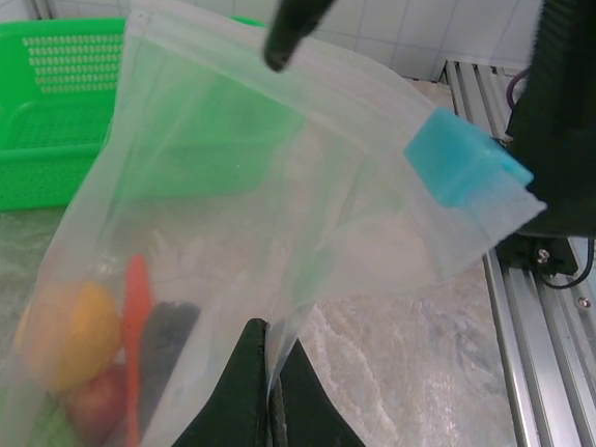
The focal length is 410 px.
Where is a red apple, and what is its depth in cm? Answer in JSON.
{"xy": [96, 404], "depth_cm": 28.0}
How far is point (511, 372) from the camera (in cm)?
31.5
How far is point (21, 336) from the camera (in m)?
0.313
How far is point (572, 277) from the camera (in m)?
0.377
